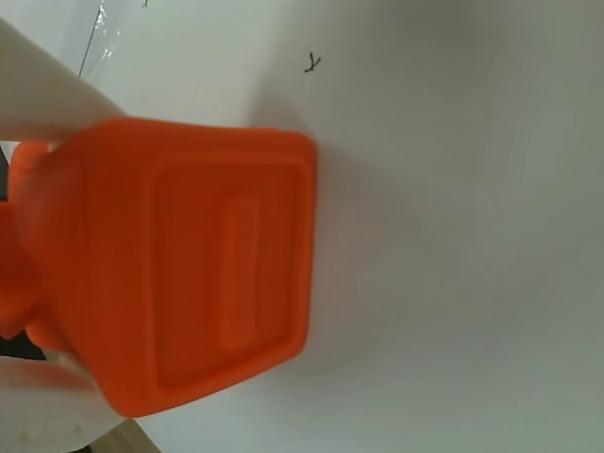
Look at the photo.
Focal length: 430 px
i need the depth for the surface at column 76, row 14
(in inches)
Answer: 5.3 in
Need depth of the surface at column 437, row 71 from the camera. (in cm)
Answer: 6.3 cm
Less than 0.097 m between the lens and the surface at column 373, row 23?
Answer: Yes
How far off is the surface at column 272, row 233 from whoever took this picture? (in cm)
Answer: 7.4 cm
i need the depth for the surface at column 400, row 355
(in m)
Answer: 0.072 m
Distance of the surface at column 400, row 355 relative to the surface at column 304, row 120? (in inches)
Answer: 1.8 in
